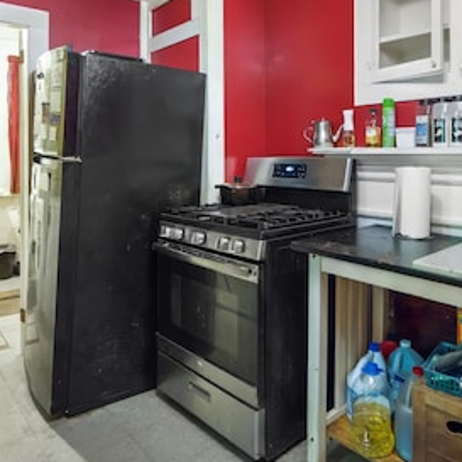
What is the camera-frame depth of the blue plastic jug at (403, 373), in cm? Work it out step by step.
Opposite edges: (422, 356), (390, 399)
Actual size across the view ≈ 20.8 cm
Apparent size = sqrt((422 - 390)^2 + (399 - 356)^2) = 54 px
Focal length ≈ 470 px
Distance = focal length * actual size / apparent size = 470 * 20.8 / 54 = 181.0 cm
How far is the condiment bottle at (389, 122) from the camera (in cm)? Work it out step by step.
Opposite edges: (388, 97), (389, 147)
Actual size across the view ≈ 23.3 cm
Apparent size = sqrt((389 - 388)^2 + (147 - 97)^2) = 50 px
Distance = focal length * actual size / apparent size = 470 * 23.3 / 50 = 219.0 cm
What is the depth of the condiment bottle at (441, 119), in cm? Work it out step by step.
Opposite edges: (441, 98), (440, 145)
Actual size across the view ≈ 20.2 cm
Apparent size = sqrt((441 - 440)^2 + (145 - 98)^2) = 47 px
Distance = focal length * actual size / apparent size = 470 * 20.2 / 47 = 202.0 cm
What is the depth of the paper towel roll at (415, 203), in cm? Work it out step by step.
Opposite edges: (412, 166), (412, 239)
Actual size across the view ≈ 29.5 cm
Apparent size = 239 - 166 = 73 px
Distance = focal length * actual size / apparent size = 470 * 29.5 / 73 = 189.9 cm
